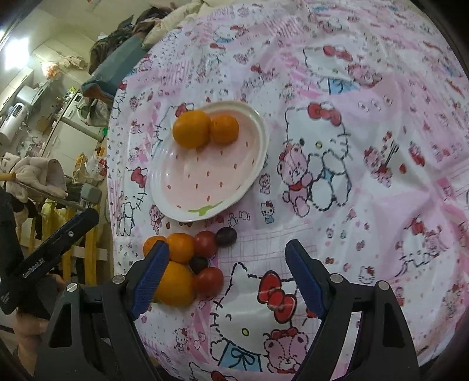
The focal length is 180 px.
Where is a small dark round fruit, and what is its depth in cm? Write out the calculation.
Pixel: (225, 237)
Opposite edges: (215, 236), (236, 236)
Span in the image = 236 - 215 = 21 px
Actual span ≈ 2.5 cm
Distance from the camera = focal length * actual span / span in the image = 180 * 2.5 / 21 = 21.4 cm
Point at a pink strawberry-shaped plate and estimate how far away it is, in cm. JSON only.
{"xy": [193, 184], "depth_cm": 26.8}
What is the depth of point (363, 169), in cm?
15.8
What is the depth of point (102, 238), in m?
1.300
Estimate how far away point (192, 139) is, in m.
0.255
